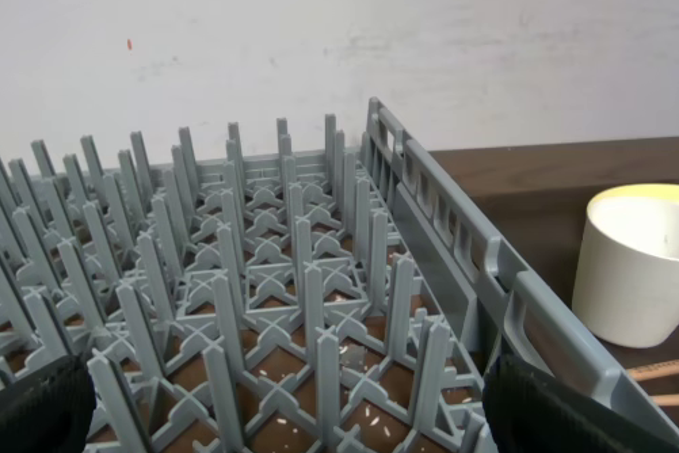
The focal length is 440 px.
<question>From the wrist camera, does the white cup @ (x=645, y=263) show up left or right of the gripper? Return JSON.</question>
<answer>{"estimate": "right"}</answer>
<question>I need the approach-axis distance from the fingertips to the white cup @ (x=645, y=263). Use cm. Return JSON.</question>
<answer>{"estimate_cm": 15.5}</answer>
